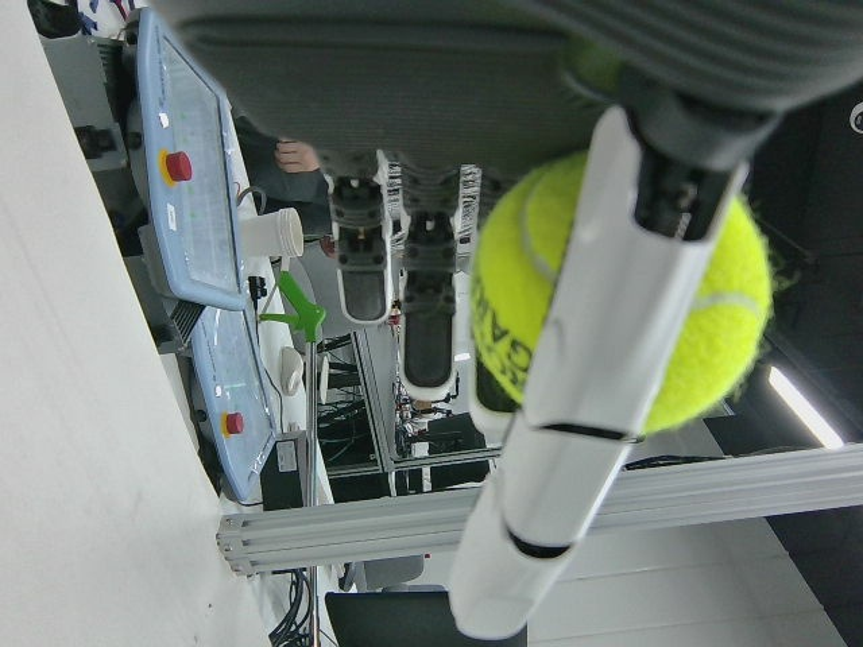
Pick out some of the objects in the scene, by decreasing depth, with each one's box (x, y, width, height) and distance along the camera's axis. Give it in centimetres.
- green plastic clamp: [259, 271, 67, 73]; 118.0 cm
- metal rod: [305, 341, 15, 306]; 115.6 cm
- white paper cup: [241, 208, 62, 49]; 99.0 cm
- metal rod: [218, 445, 645, 129]; 61.6 cm

